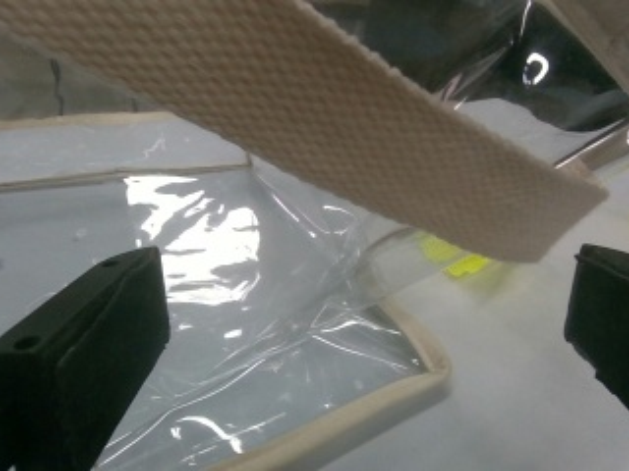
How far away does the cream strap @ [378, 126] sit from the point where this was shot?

6.3 cm.

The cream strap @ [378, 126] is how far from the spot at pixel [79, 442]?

6.3 cm.

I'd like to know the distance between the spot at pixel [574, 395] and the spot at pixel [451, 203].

16.3 cm.

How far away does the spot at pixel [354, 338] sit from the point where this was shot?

19.5 cm.

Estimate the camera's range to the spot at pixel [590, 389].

19.0 cm.

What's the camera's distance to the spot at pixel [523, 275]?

26.4 cm.

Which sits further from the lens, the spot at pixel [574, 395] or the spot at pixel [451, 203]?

The spot at pixel [574, 395].

